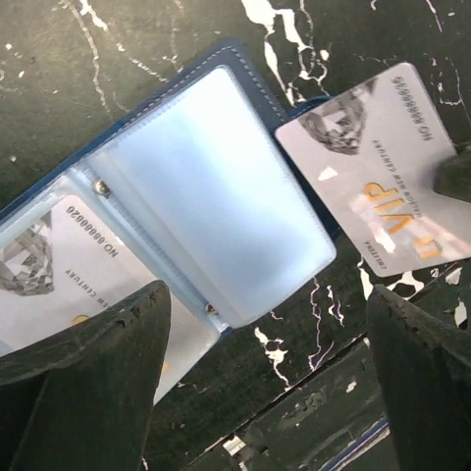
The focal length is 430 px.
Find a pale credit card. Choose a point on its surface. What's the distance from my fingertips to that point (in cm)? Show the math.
Where the fingertips would meet: at (267, 290), depth ≈ 14.9 cm
Pale credit card: at (366, 144), depth ≈ 15.1 cm
Ahead = object depth − fingertip depth = 15.1 − 14.9 = 0.2 cm
Right of the fingertips ≈ 3.5 cm
Down from the fingertips ≈ -5.1 cm
Total distance = √(ahead² + right² + down²) = √(0.2² + 3.5² + (-5.1)²) = 6.2 cm
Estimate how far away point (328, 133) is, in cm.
15.2
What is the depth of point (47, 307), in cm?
15.6
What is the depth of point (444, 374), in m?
0.082
